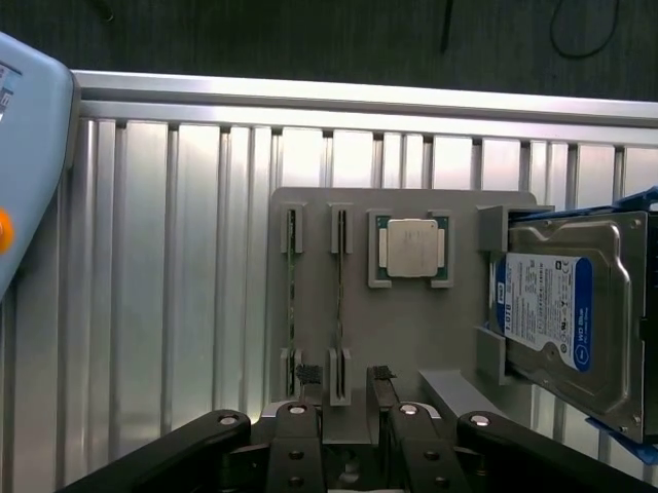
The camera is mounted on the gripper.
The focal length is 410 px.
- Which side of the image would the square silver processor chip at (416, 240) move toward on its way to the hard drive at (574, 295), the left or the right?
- Right
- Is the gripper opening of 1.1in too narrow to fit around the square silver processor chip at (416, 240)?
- Yep
